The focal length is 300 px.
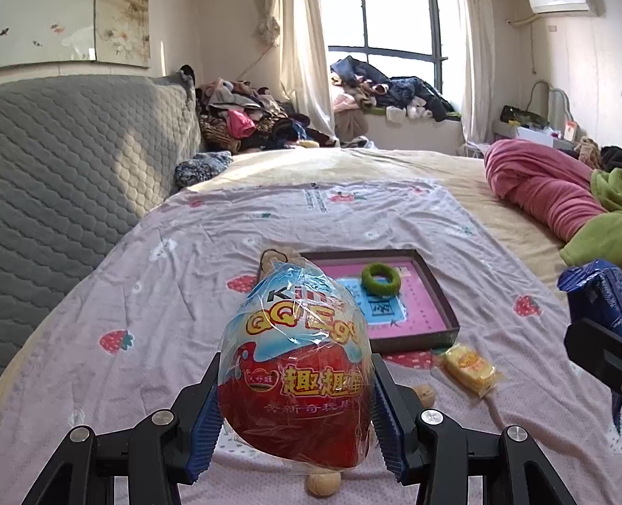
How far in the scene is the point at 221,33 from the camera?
212.8cm

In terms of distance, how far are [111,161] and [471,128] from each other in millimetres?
2991

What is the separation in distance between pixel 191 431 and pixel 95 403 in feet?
1.225

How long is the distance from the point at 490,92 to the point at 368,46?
145.8 cm

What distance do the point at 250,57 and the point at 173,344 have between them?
2.679 metres

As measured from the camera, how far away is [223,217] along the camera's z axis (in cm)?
78.8

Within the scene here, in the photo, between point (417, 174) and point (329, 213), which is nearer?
point (329, 213)

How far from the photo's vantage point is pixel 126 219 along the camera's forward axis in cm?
84.2

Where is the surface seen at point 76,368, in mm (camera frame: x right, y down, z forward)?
(-365, 170, 329)

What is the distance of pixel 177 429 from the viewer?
0.066m

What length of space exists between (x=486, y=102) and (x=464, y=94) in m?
0.278

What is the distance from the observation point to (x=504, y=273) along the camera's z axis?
533mm

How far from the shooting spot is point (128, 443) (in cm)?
5.5

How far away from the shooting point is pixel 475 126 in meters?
2.494

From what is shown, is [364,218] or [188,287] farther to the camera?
[364,218]

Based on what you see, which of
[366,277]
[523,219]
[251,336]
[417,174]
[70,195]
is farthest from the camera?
[417,174]

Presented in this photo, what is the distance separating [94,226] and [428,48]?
3811 mm

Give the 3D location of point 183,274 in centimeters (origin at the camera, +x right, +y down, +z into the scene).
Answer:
(-25.7, 4.2, 56.5)

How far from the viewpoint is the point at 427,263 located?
57.0 centimetres

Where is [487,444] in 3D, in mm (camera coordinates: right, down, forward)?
(52, 53, 61)

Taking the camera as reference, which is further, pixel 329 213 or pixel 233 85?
pixel 233 85

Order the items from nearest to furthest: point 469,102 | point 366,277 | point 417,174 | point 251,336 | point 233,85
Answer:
point 251,336
point 366,277
point 417,174
point 233,85
point 469,102

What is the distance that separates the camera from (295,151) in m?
1.633
